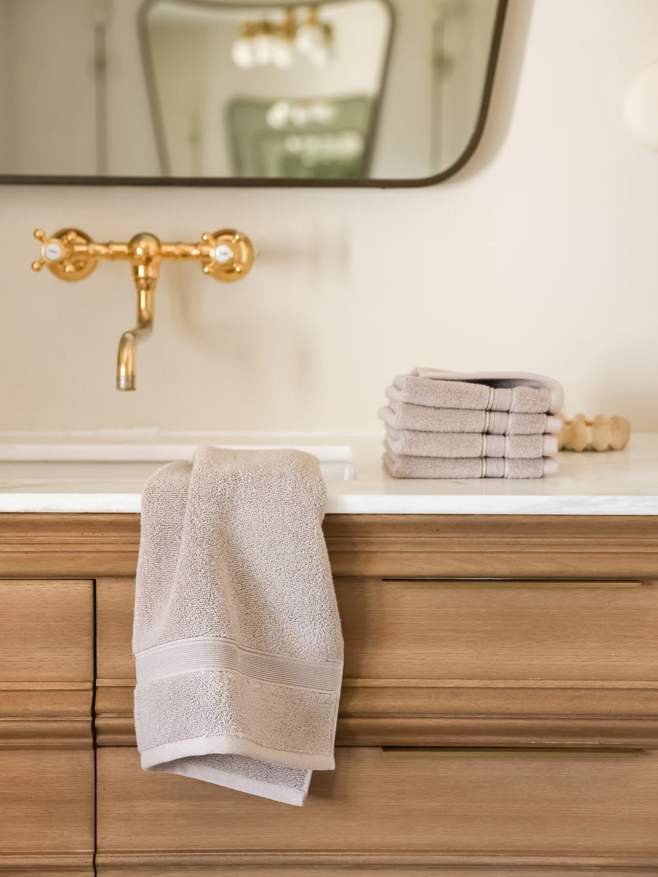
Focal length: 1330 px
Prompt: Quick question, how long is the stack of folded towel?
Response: 0.17 m.

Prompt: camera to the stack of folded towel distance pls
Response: Around 1.35 m.

